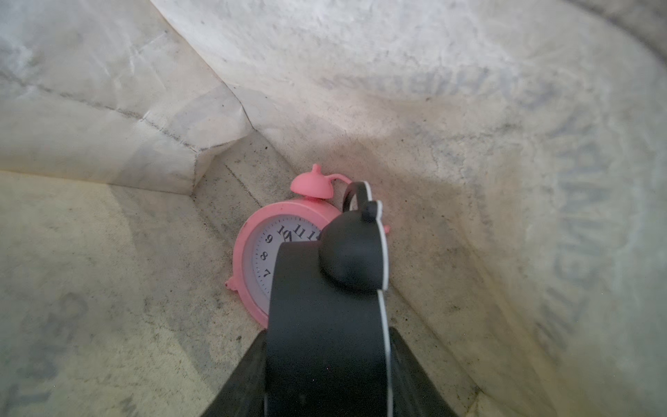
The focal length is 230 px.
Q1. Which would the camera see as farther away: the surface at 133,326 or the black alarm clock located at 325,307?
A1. surface at 133,326

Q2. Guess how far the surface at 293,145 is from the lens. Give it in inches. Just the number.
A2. 8.5

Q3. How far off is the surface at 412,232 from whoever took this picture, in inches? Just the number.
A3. 7.1

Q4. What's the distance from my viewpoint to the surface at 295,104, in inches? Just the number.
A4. 6.0

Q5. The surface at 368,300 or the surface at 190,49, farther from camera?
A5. surface at 190,49

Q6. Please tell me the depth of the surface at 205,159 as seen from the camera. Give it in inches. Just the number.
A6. 8.8

